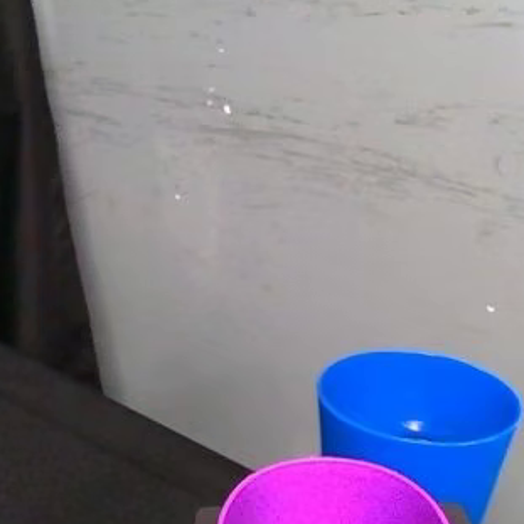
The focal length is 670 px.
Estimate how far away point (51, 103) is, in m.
0.908
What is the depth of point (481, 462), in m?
0.190
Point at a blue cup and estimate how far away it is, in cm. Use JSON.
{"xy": [435, 418], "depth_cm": 23.1}
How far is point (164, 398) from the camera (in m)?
0.976
